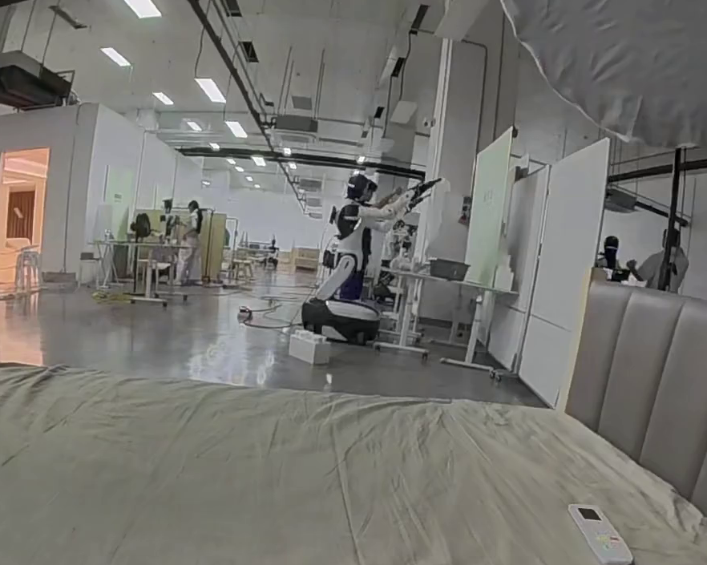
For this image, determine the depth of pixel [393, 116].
It's about 7.36 m away.
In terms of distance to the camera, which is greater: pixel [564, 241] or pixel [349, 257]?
Pixel [349, 257] lies farther out.
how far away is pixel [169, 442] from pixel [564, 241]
About 2.97 m apart.
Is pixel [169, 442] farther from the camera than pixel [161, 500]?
Yes
